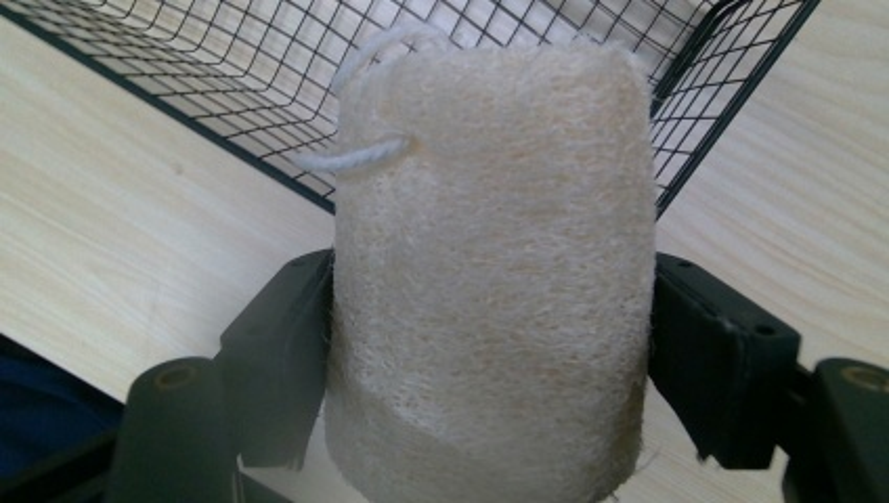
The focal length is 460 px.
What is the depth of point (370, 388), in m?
0.077
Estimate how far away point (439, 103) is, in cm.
6.6
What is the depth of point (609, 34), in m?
0.206
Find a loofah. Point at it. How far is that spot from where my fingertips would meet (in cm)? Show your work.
Where the fingertips would meet: at (479, 277), depth ≈ 11.2 cm
Loofah: at (487, 275), depth ≈ 6.9 cm
Forward = object depth − fingertip depth = 6.9 − 11.2 = -4.3 cm
Right of the fingertips ≈ -0.2 cm
Down from the fingertips ≈ -0.3 cm
Distance = √(forward² + right² + down²) = √((-4.3)² + (-0.2)² + (-0.3)²) = 4.3 cm
